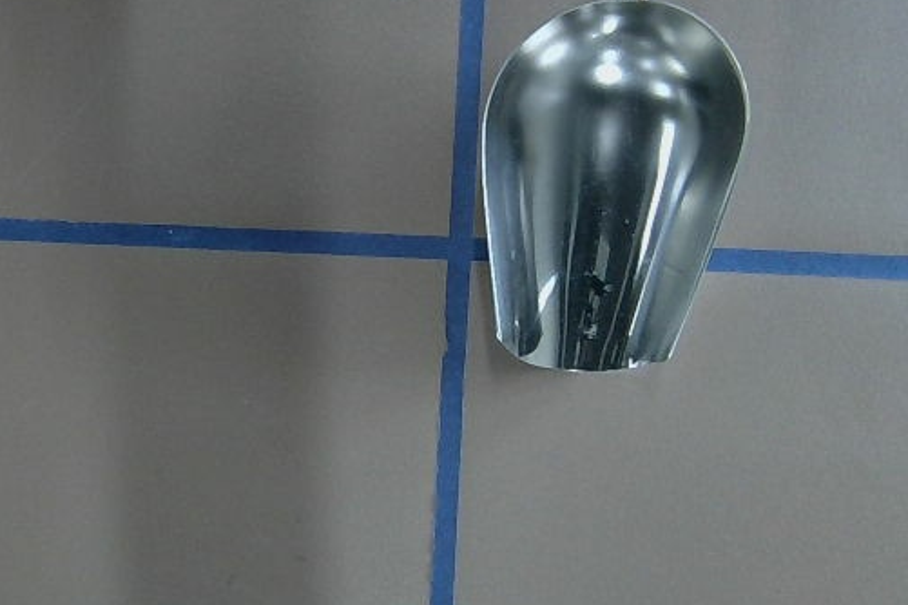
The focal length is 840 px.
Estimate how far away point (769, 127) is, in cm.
34.9
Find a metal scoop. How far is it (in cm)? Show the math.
Location: (615, 115)
Endpoints: (497, 79), (742, 137)
Size in pixels = √((742 - 497)² + (137 - 79)²) = 252 px
Actual size ≈ 9.3 cm
Distance = focal length × actual size / size in pixels = 840 × 9.3 / 252 = 31.0 cm
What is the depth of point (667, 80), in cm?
31.3
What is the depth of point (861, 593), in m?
0.351
